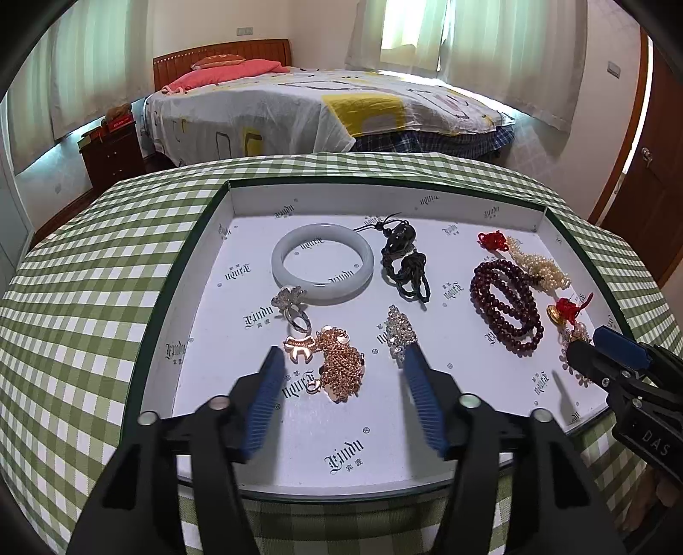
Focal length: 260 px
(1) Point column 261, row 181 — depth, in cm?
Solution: 19.8 centimetres
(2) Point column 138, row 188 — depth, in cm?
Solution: 30.1 centimetres
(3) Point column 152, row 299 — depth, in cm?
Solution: 15.1 centimetres
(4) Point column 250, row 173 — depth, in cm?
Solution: 27.9 centimetres
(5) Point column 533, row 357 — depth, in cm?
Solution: 13.8 centimetres
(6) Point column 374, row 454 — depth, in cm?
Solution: 10.2 centimetres
